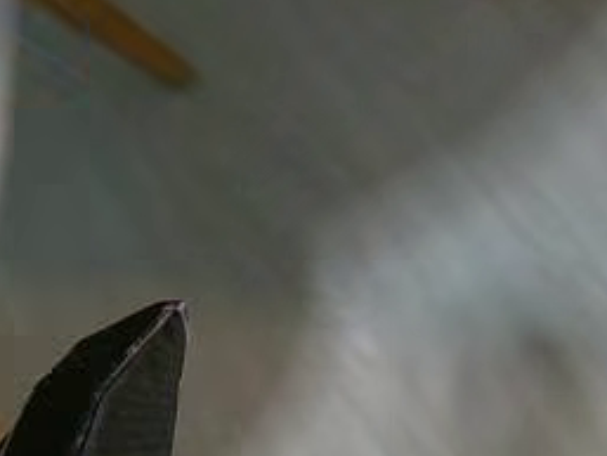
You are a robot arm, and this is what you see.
(1) Give me the depth of the floor at x=579, y=270. Use cm.
Solution: approximately 62.0 centimetres
(2) Give me the depth of the spot at pixel x=457, y=336. Use cm.
Solution: approximately 60.7 centimetres
(3) Give me the depth of the spot at pixel x=534, y=296. Use cm.
Solution: approximately 61.5 centimetres
